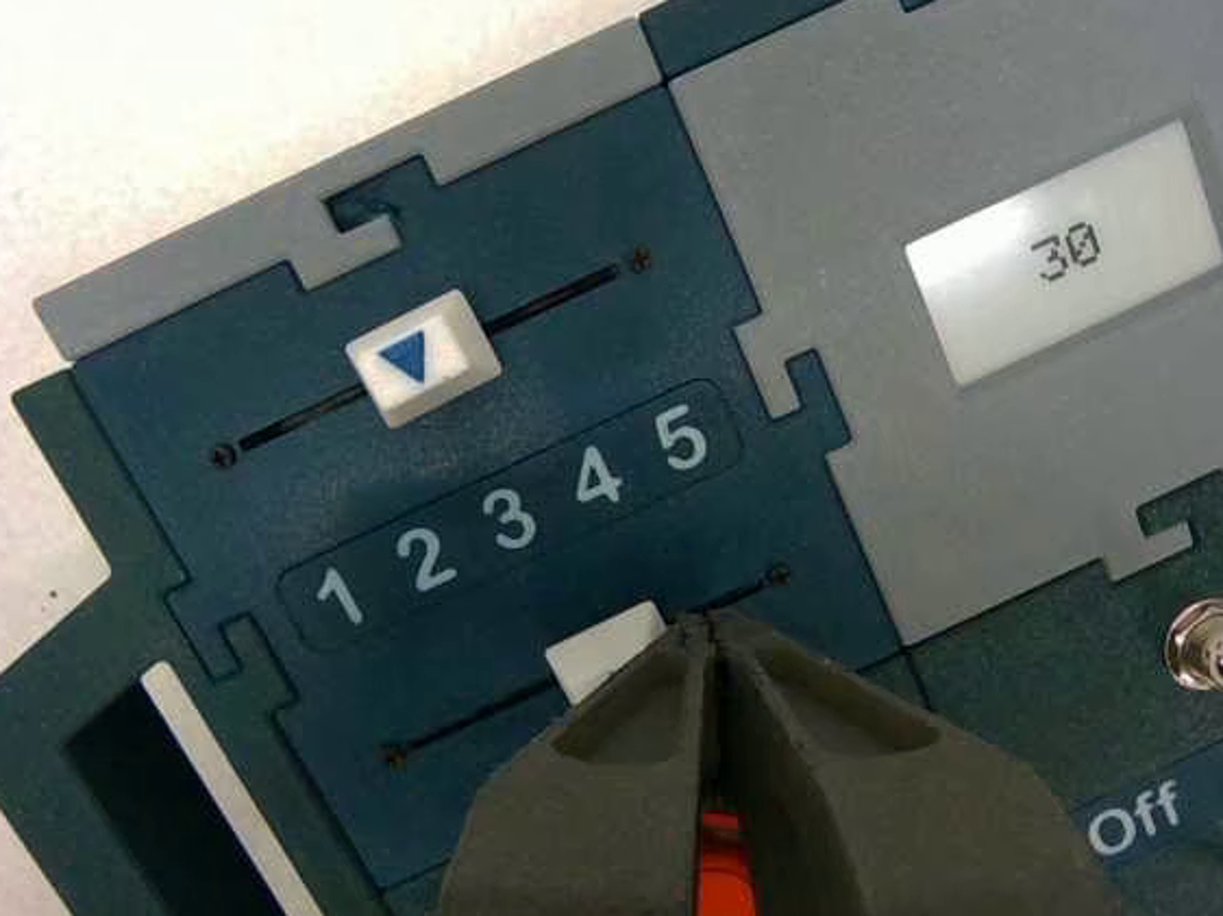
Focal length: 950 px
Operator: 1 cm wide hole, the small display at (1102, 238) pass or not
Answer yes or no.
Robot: no
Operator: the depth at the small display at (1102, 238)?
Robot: 15.1 cm
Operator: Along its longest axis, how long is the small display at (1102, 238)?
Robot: 4.9 cm
